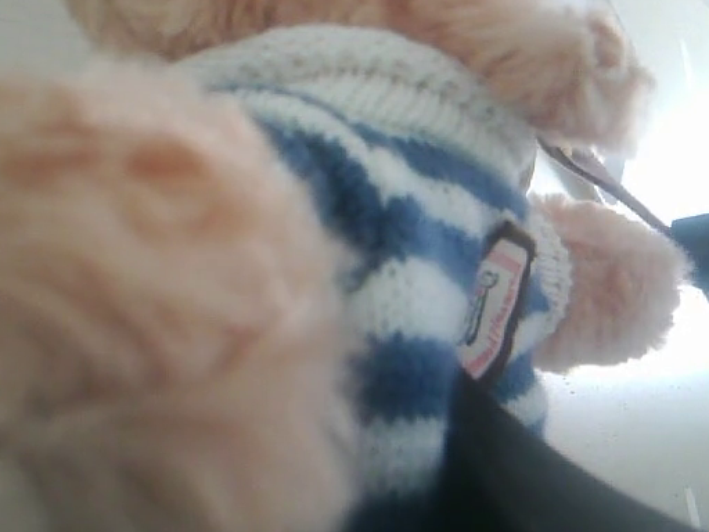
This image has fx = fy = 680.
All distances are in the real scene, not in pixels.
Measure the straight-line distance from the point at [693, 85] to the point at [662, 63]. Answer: Looks like 0.123 metres.
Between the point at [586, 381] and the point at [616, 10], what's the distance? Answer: About 0.486 metres.
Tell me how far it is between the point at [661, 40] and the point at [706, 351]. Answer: It's about 0.421 metres.
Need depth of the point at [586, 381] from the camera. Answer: It's roughly 0.525 metres from the lens.
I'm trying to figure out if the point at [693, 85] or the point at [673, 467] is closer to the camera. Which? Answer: It looks like the point at [673, 467] is nearer.
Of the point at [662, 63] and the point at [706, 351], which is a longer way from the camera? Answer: The point at [662, 63] is the farther one.
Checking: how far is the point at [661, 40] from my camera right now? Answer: Close to 0.909 metres.
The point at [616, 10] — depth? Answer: It's 0.794 metres away.
